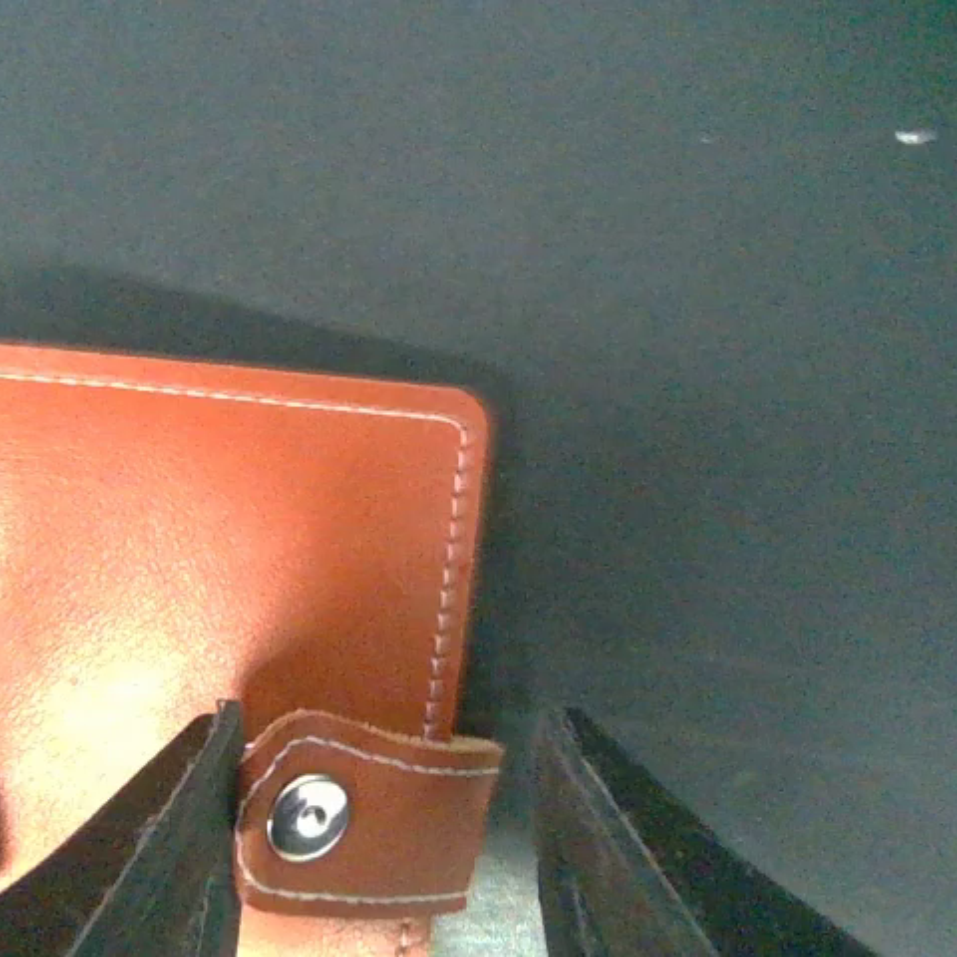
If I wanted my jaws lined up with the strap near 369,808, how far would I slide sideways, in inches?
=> 0.1 left
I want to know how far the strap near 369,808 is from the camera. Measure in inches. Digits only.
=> 3.6
